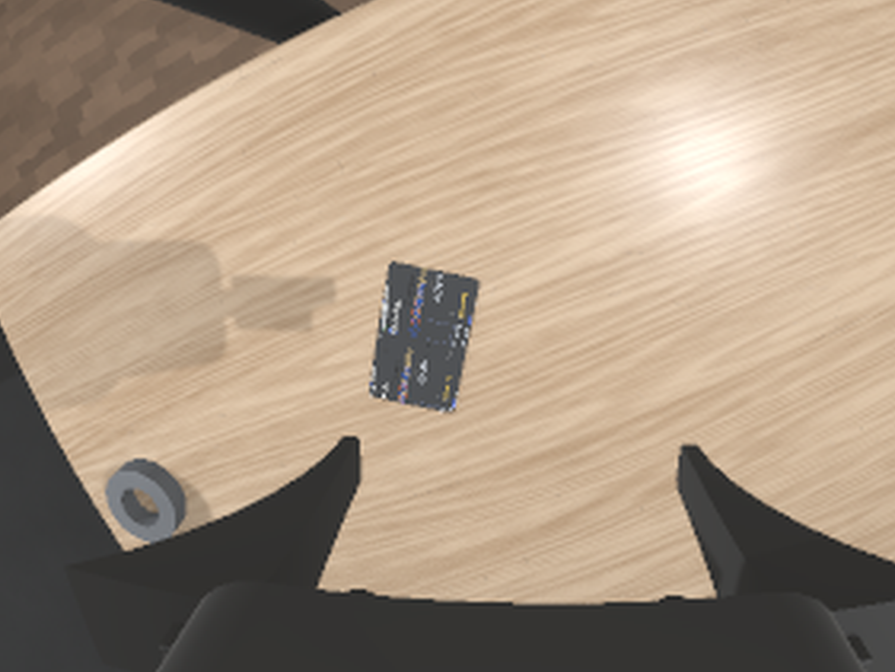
Fingertips: closer than 0.1 m to the card? (Y/N)
Answer:
N
Please find the distance between the roll of tape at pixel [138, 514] and the gripper's fingertips.
Answer:
0.407 m
Tell me the sideways distance I'd have to cover to line up with the spot at pixel [154, 300].
Answer:
left by 0.238 m
How far into the scene is the spot at pixel [151, 253], counting from the camera?
Answer:
0.364 m
For the spot at pixel [151, 253], what's the left/right correction for the gripper?
Answer:
left by 0.236 m
How far above or below the gripper's pointing line does the spot at pixel [151, 253] sit in the in-hand camera?
Answer:
up by 0.004 m
